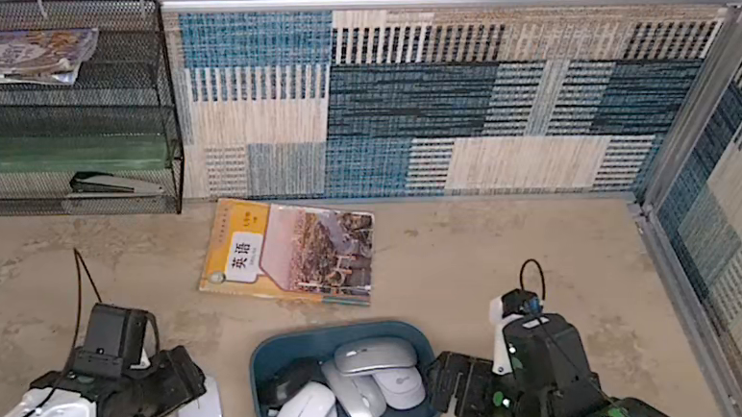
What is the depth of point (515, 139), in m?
1.185
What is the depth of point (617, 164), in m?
1.214
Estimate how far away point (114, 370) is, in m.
0.727
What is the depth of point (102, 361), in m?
0.730
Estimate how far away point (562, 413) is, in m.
0.646
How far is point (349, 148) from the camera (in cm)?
118.8
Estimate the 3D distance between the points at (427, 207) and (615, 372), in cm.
39.3
